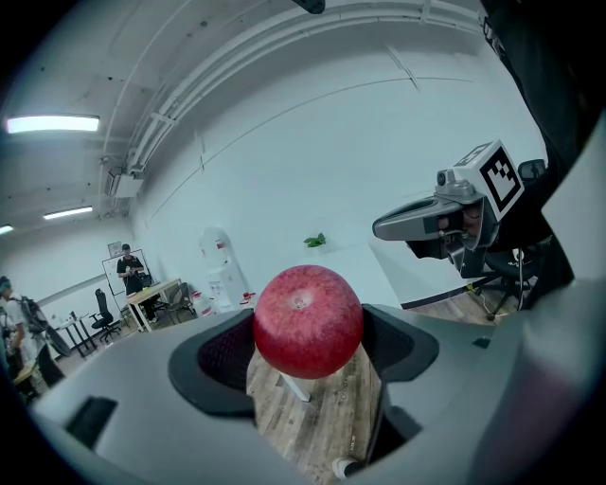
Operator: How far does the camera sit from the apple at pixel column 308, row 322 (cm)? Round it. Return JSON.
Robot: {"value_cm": 6}
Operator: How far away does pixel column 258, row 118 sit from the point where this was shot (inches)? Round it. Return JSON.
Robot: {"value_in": 47}
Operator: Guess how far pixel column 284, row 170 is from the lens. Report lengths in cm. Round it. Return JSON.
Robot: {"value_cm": 124}
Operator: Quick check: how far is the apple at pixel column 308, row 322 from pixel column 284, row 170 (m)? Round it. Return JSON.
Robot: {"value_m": 1.38}
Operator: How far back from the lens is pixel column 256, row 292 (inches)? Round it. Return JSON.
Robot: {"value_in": 65}
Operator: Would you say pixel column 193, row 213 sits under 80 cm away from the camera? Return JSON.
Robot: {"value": false}
